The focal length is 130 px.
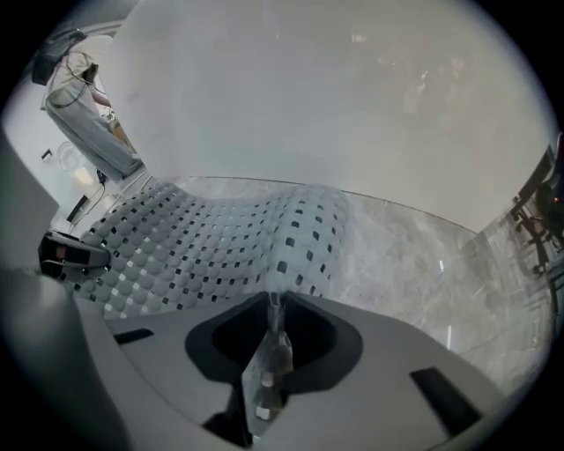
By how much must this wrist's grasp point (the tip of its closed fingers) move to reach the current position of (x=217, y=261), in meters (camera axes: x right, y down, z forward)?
(-0.073, -0.010, 0.052)

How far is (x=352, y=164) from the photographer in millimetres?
240

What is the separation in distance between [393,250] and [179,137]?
58.8cm

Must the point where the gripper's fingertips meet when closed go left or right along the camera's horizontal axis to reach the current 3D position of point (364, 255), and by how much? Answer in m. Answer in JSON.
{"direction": "right", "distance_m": 0.152}

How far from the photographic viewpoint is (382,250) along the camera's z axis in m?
0.203

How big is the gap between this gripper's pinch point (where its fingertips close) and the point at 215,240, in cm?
11.4

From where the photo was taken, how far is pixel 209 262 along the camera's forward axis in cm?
15.7

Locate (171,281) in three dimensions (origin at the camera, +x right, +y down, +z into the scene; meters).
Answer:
(-0.144, 0.072, 0.140)

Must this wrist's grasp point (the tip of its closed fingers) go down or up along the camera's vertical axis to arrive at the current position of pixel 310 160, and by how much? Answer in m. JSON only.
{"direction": "up", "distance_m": 0.197}

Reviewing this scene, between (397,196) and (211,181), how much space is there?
1.652 ft

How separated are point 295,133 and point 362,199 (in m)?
0.205

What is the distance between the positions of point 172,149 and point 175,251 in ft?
1.246

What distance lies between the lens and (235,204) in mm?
221

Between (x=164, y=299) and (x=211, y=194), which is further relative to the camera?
(x=211, y=194)

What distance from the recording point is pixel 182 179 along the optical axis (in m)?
0.401

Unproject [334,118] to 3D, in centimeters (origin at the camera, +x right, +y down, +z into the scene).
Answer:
(9.6, -19.2, 18.5)

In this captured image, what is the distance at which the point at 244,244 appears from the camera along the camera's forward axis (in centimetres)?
17.1

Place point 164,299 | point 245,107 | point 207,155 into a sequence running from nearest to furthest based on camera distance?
1. point 164,299
2. point 245,107
3. point 207,155

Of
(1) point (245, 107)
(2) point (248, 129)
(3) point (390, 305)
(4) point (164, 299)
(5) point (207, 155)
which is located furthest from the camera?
(5) point (207, 155)

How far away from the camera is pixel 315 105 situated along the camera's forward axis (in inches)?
6.96

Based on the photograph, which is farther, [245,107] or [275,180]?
[275,180]

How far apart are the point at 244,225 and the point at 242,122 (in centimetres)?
22.3

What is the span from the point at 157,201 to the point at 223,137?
0.702 feet

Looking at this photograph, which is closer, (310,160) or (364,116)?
(364,116)

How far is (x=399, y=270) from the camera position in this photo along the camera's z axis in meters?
0.179

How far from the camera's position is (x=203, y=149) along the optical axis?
305 millimetres

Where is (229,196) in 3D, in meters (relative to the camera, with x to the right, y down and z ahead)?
(-0.124, -0.076, 0.314)
